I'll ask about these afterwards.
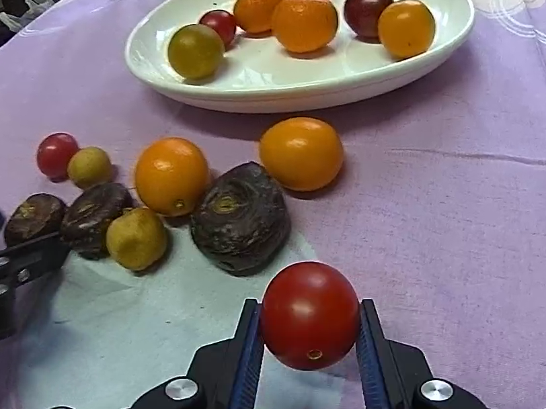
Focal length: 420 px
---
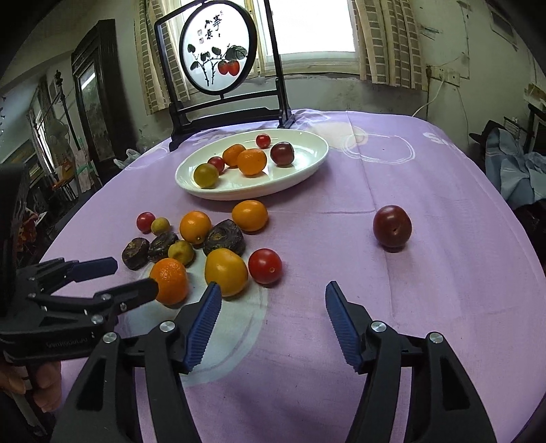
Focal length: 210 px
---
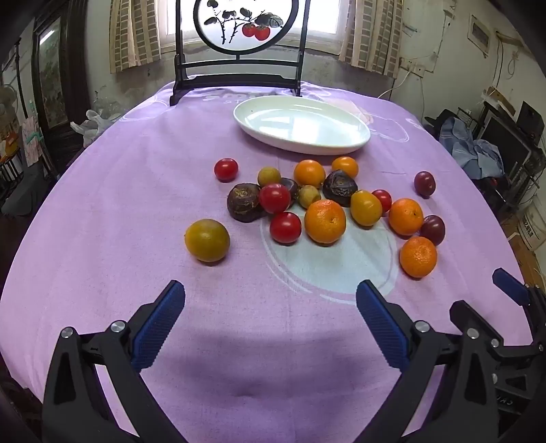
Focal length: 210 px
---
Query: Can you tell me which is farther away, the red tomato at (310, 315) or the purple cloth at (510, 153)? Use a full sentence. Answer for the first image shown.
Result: Between the purple cloth at (510, 153) and the red tomato at (310, 315), the one that lies farther from the camera is the purple cloth.
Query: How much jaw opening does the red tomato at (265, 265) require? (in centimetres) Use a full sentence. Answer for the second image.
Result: The estimated width of the red tomato at (265, 265) is 2.8 centimetres.
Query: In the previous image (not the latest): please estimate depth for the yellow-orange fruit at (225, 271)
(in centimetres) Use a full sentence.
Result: By my estimate, the yellow-orange fruit at (225, 271) is 16.1 centimetres from the camera.
